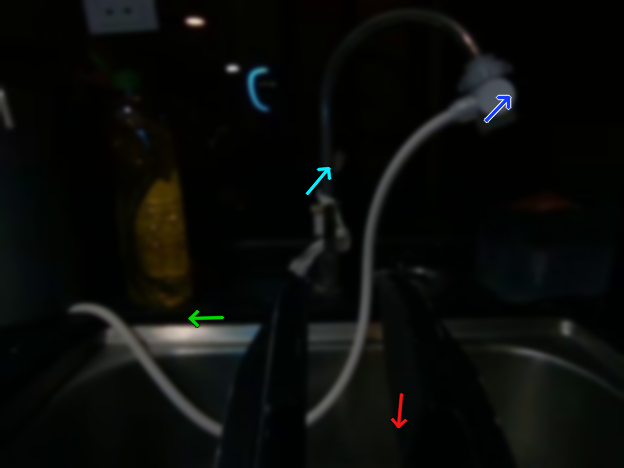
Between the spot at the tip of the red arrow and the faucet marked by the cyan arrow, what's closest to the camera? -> The spot at the tip of the red arrow.
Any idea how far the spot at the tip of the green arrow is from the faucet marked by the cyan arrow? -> 23cm.
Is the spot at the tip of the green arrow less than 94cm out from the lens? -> Yes.
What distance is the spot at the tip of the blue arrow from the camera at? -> 31cm.
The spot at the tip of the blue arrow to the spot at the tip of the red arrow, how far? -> 31cm.
